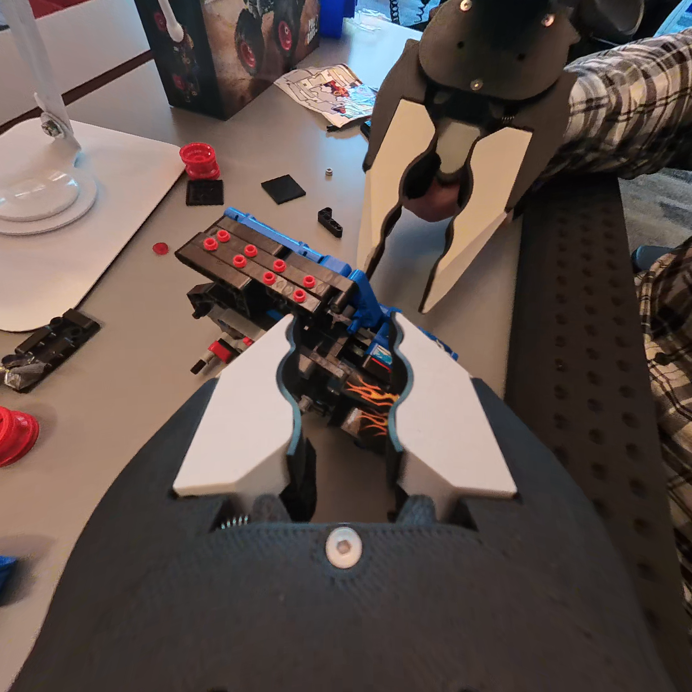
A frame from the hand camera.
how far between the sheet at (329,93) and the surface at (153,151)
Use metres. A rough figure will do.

0.24 metres

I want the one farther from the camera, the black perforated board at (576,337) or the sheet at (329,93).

the sheet

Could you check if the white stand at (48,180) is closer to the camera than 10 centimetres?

no

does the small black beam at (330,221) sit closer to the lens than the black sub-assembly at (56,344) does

no

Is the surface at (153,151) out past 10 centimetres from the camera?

yes

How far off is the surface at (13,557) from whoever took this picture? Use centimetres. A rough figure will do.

14 centimetres

